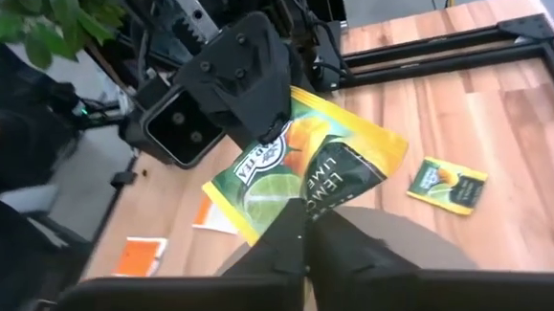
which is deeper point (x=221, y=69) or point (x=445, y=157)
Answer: Point (x=445, y=157).
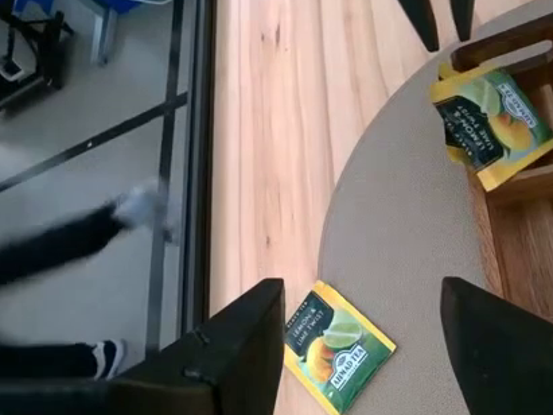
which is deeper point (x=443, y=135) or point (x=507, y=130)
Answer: Point (x=443, y=135).
